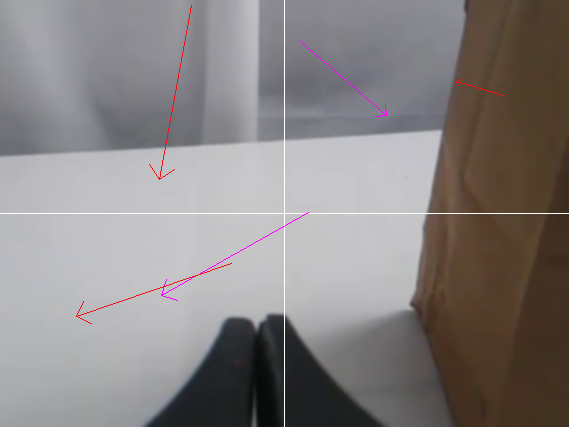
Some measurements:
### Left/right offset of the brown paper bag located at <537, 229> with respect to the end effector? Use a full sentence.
Taken left-right from the claw, the brown paper bag located at <537, 229> is located 4in to the right.

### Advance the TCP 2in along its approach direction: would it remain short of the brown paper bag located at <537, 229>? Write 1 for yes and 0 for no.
1

